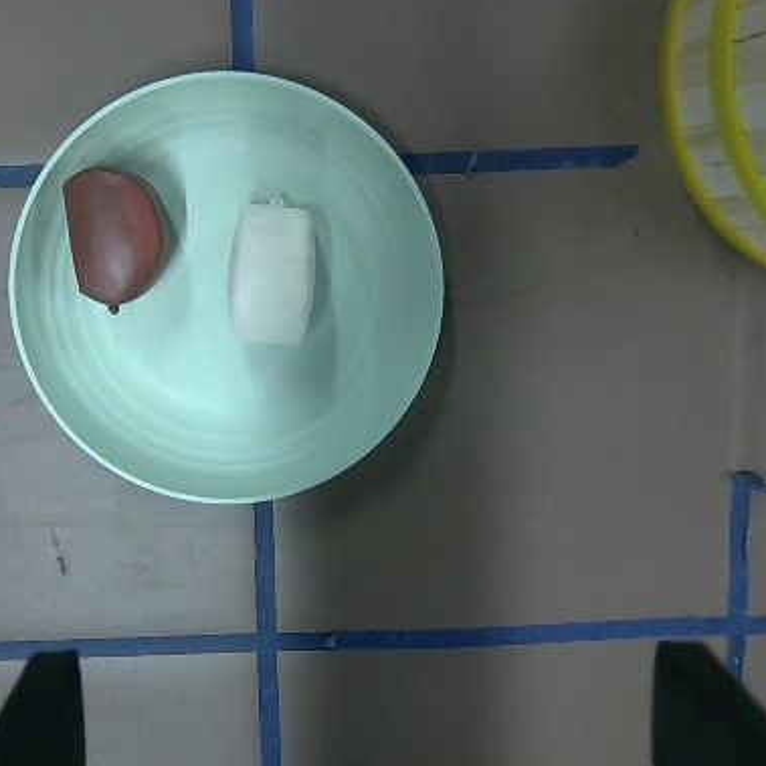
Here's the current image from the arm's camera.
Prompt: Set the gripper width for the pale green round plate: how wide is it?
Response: Approximately 0.199m

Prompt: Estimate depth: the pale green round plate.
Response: Approximately 0.461m

